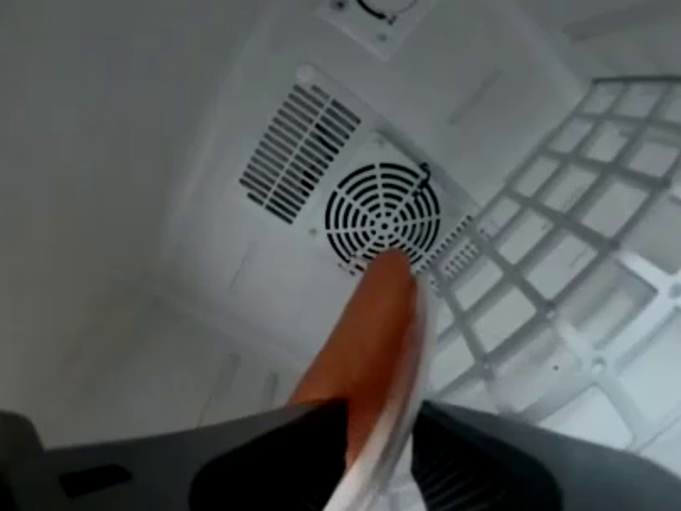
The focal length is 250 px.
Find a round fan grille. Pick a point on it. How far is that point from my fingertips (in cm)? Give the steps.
Where the fingertips would meet: at (361, 391), depth ≈ 10.7 cm
Round fan grille: at (385, 204), depth ≈ 18.2 cm
Forward = object depth - fingertip depth = 18.2 - 10.7 = 7.5 cm
Right of the fingertips ≈ 1.3 cm
Down from the fingertips ≈ -10.1 cm
Total distance = √(forward² + right² + down²) = √(7.5² + 1.3² + (-10.1)²) = 12.6 cm
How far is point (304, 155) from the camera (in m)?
0.162
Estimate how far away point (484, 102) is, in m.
0.149
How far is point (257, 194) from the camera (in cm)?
17.1
